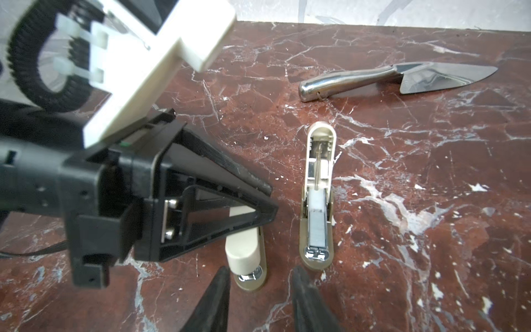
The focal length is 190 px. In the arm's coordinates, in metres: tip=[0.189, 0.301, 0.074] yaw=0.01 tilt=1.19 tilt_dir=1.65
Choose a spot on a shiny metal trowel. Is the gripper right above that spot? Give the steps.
Shiny metal trowel: pixel (424, 76)
Going straight down, the gripper lands at: (270, 297)
Gap right in the image ~ 0.230 m
Gap up in the image ~ 0.236 m
Image right, in the arm's axes = (cos(yaw), sin(yaw)) = (cos(0.01), sin(0.01)) = (1.000, 0.010)
Image up, in the arm's axes = (-sin(yaw), cos(yaw)) = (-0.010, 1.000)
Move = gap right * image right + gap up * image up = 0.230 * (1.000, 0.010) + 0.236 * (-0.010, 1.000) = (0.228, 0.238) m
Target = tip + move = (0.189, 0.301) + (0.228, 0.238) = (0.417, 0.539) m
Length of the move = sqrt(0.228**2 + 0.238**2) = 0.330 m
Lined up (within 0.02 m)? 0.330 >= 0.02, so no
